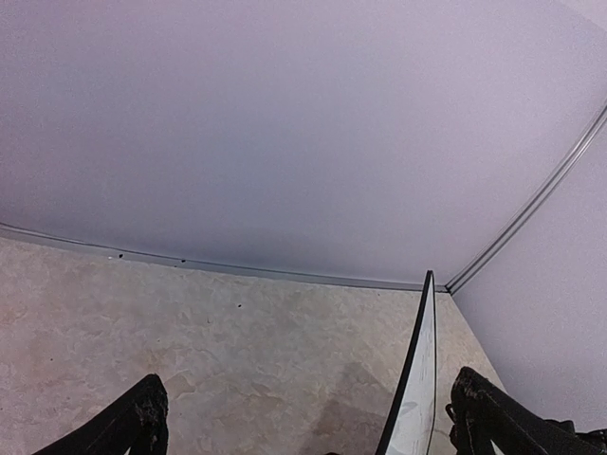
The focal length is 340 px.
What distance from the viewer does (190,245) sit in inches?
20.32

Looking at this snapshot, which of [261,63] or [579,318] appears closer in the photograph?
[261,63]

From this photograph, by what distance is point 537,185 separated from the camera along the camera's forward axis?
73.8cm

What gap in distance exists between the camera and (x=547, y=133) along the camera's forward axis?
1.974 feet

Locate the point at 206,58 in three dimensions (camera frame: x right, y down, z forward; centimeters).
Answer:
(-10.8, -18.8, 32.8)

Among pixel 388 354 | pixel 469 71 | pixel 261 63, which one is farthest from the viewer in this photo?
pixel 388 354

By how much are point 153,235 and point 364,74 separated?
0.382 meters

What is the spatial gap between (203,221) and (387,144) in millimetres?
305

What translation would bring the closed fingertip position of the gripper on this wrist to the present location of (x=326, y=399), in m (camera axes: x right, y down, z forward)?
(0.032, 0.201, 0.355)

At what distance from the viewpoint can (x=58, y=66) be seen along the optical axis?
266 millimetres

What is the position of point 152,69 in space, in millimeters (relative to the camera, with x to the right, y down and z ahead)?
(-167, -174, 314)

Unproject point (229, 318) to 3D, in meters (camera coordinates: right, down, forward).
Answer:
(-0.111, 0.132, 0.474)

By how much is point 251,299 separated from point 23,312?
344mm

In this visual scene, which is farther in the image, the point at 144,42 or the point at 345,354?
the point at 345,354

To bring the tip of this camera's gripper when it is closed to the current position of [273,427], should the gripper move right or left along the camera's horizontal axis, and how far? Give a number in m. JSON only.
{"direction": "left", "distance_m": 0.041}

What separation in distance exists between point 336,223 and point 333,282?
14.7 cm

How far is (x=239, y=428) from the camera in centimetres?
35.2

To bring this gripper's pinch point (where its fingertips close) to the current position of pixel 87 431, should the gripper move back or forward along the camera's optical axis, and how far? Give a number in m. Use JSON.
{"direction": "back", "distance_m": 0.037}

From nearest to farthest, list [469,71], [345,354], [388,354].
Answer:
1. [469,71]
2. [345,354]
3. [388,354]

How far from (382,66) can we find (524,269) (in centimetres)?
71.6

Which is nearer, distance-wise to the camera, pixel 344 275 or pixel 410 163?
pixel 410 163

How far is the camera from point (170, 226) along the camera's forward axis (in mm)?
477

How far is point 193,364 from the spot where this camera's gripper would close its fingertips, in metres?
0.348

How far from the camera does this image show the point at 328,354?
0.516m

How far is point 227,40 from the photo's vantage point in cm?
32.0

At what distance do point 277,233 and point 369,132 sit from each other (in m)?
0.224

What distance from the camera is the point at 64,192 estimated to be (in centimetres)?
37.3
